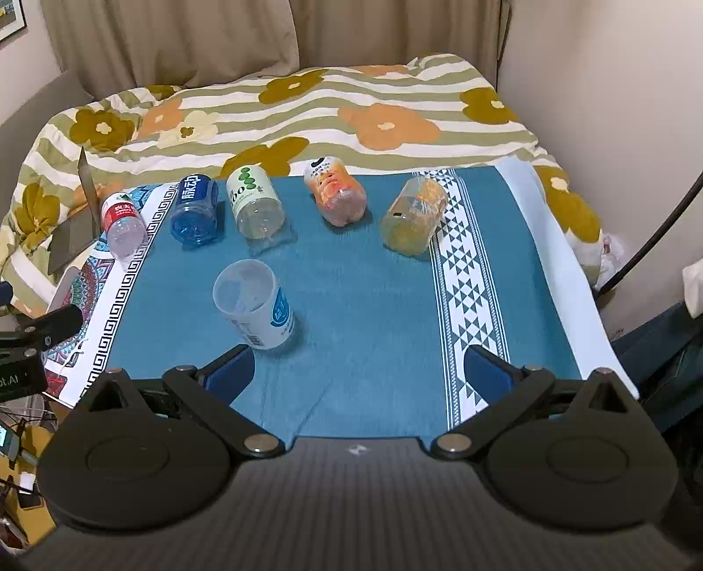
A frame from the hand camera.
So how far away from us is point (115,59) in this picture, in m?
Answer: about 1.019 m
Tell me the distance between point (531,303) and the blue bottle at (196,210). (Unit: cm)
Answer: about 40.7 cm
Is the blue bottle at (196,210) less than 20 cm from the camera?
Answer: no
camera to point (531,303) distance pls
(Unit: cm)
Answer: about 32.4 cm
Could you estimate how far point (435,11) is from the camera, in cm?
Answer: about 110.6 cm
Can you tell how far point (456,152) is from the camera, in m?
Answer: about 0.776 m
